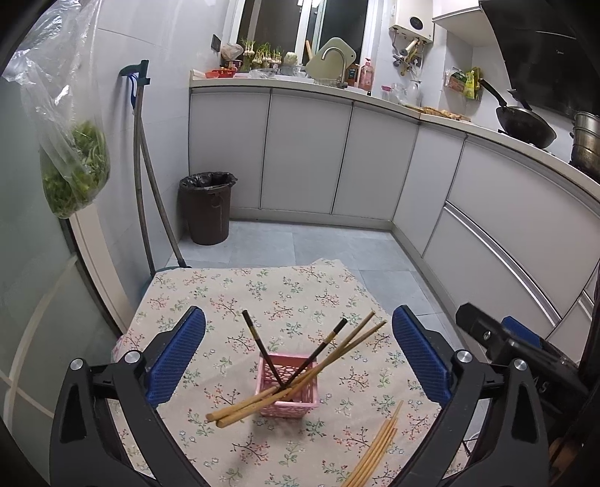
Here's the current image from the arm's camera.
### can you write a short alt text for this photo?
a robot gripper with blue pads reaches toward chopsticks lying across a small pink basket in a kitchen.

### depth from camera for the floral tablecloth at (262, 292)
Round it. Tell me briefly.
The floral tablecloth at (262, 292) sits about 0.50 metres away.

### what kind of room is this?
a kitchen

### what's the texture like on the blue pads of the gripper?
the blue pads have a fine grid of small raised bumps or ridges.

